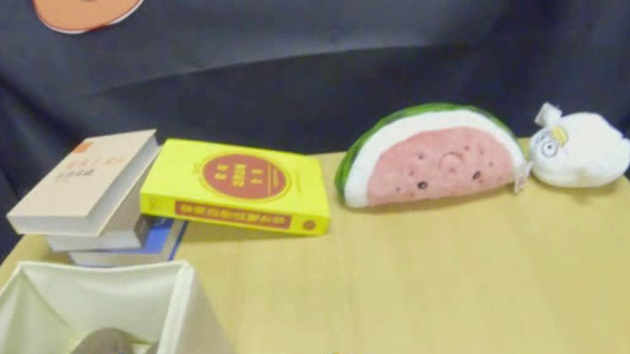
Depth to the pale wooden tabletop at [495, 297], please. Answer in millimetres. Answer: 434 millimetres
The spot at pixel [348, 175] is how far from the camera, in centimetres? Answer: 60 centimetres
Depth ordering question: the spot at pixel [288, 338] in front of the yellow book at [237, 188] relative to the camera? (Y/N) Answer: Y
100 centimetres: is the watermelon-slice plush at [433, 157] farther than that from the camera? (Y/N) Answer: N
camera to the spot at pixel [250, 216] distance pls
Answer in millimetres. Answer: 548 millimetres
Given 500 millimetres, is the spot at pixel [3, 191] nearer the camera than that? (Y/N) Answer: N
